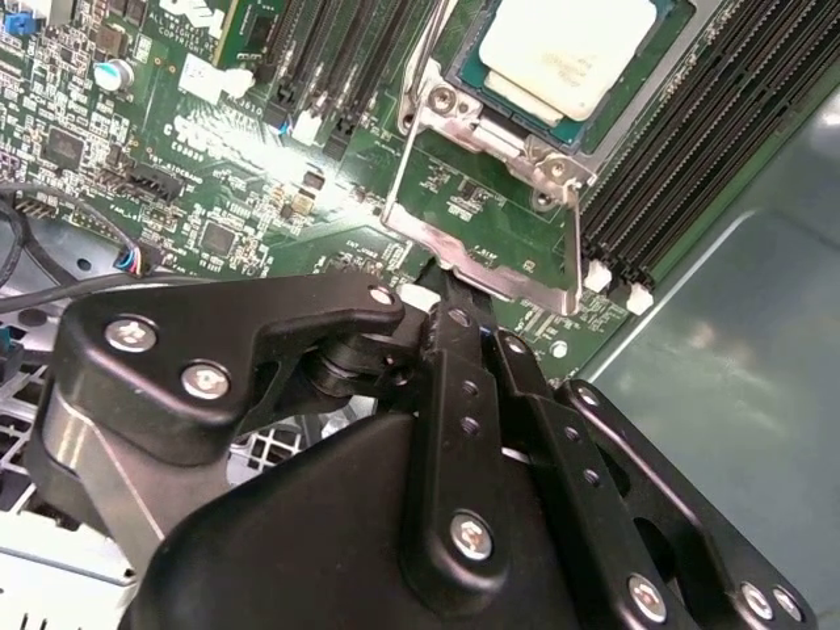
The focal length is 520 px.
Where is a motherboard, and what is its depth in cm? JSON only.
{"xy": [234, 130], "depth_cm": 17.8}
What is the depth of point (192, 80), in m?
0.170
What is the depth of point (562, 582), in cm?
7.1
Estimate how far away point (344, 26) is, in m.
0.160
